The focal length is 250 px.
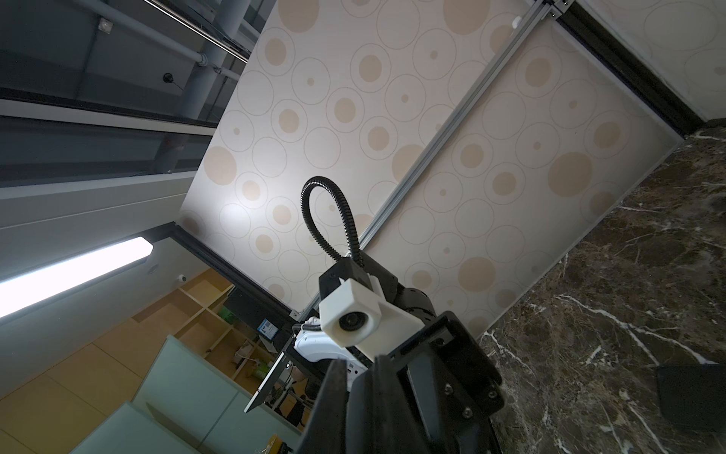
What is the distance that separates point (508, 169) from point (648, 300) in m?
0.362

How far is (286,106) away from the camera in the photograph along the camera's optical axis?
27.29 inches

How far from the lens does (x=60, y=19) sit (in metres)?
1.775

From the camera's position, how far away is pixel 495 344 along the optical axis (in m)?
0.653

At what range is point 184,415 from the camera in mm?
2409

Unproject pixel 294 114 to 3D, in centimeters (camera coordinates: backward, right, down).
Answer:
(-69.6, -18.8, -28.3)

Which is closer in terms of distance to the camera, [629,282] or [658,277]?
[658,277]

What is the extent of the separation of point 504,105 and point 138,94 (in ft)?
10.950

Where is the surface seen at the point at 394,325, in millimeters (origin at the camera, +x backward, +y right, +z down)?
(-190, 23, 70)

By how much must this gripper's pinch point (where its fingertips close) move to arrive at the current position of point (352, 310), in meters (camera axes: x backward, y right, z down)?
(-0.062, -0.005, -0.001)

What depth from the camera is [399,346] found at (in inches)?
7.88

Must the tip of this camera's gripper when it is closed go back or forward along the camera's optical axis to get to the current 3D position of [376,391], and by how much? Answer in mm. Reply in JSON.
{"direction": "back", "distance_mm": 17}

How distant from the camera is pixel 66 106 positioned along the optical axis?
133.9cm

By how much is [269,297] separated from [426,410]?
757 mm

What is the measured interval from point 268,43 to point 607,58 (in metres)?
0.804

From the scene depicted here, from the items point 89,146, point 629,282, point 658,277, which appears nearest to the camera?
point 658,277

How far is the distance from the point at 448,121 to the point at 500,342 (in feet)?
1.769

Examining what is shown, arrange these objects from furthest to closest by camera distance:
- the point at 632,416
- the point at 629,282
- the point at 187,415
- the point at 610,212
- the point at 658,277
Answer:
the point at 187,415, the point at 610,212, the point at 629,282, the point at 658,277, the point at 632,416

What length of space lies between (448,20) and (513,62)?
18.2 cm

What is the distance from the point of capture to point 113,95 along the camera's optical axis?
7.657 ft

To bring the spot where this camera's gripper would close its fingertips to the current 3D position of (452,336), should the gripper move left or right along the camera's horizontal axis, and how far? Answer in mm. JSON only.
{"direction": "right", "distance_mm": 68}

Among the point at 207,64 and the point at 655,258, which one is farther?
the point at 207,64

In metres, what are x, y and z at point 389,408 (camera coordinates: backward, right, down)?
(-0.068, 0.007, 0.046)

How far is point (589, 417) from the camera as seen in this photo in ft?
1.330

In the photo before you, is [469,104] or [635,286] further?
[469,104]

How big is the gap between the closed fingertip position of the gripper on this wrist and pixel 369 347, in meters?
0.105

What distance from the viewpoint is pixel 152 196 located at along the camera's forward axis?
7.584 feet
